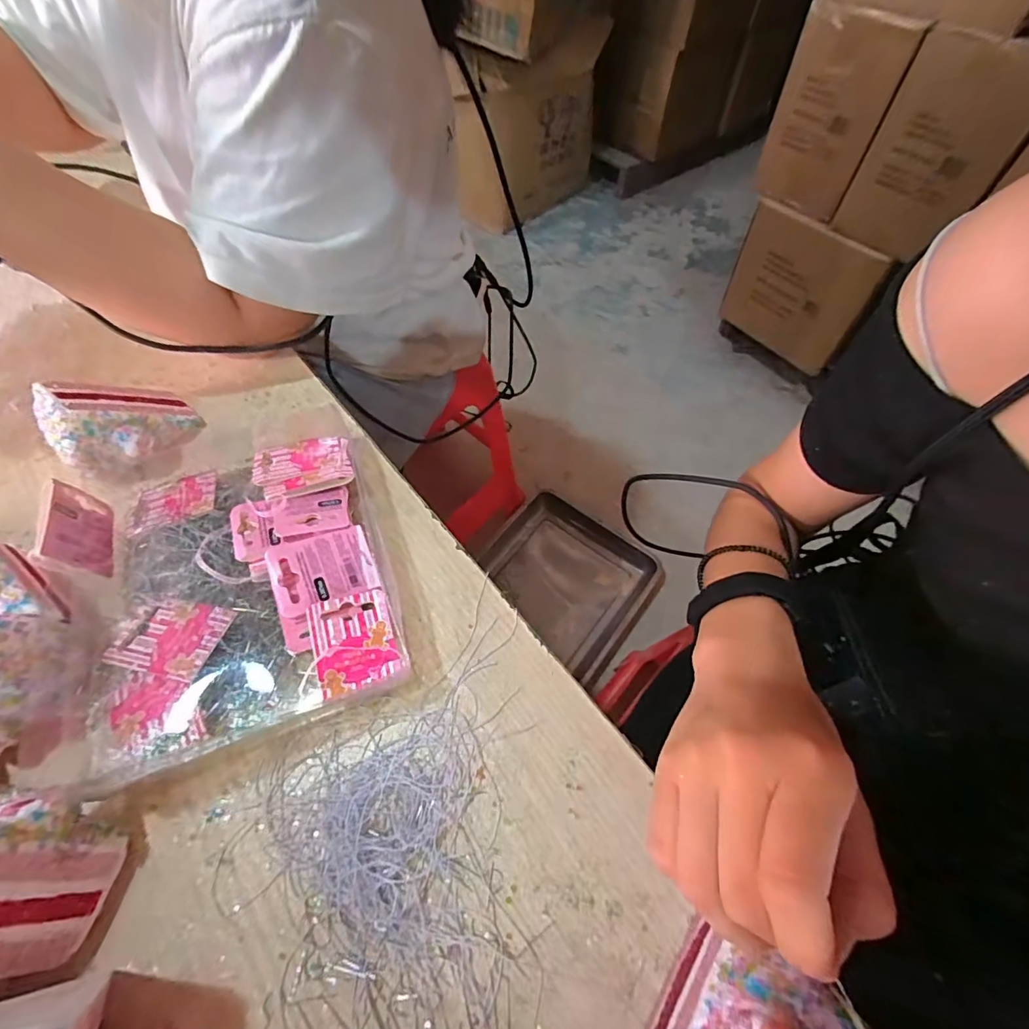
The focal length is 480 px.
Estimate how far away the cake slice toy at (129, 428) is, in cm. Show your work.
Edges: (32, 413), (204, 428)
True size ≈ 12.5 cm
Size in pixels = sqrt((204 - 32)^2 + (428 - 413)^2) = 173 px
Distance = focal length * true size / size in pixels = 480 * 12.5 / 173 = 34.7 cm
